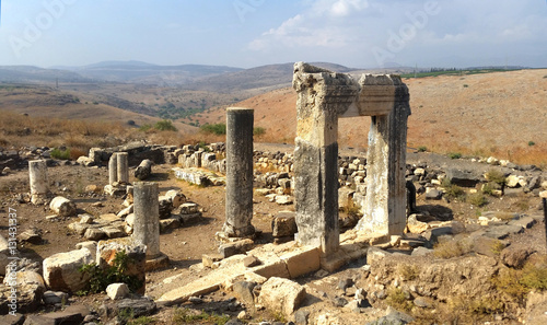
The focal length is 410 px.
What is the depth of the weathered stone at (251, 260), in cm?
718.0
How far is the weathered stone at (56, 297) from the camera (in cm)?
529.5
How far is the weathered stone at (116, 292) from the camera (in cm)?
560.5
